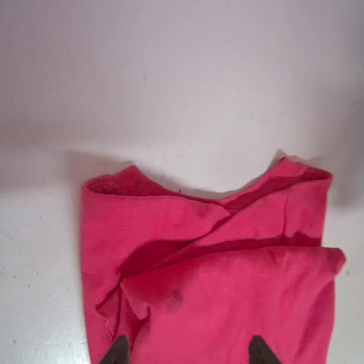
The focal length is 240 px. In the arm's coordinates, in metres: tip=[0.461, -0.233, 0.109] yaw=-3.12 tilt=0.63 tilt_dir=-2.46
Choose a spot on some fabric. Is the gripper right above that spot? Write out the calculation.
Fabric: pixel (215, 301)
Going straight down, the gripper lands at: (133, 292)
Gap right in the picture ≈ 0.064 m
Gap up in the picture ≈ -0.019 m
Picture right, in the arm's axes = (cos(yaw), sin(yaw)) = (cos(-3.12), sin(-3.12)) = (-1.000, -0.022)
Picture up, in the arm's axes = (-sin(yaw), cos(yaw)) = (0.022, -1.000)
Move = gap right × picture right + gap up × picture up = 0.064 × (-1.000, -0.022) + (-0.019) × (0.022, -1.000) = (-0.064, 0.018) m
New position = tip + move = (0.461, -0.233) + (-0.064, 0.018) = (0.397, -0.215) m
Length of the move = √((-0.064)² + 0.018²) = 0.066 m
Lined up (within 0.02 m)? 0.066 ≥ 0.02, so no
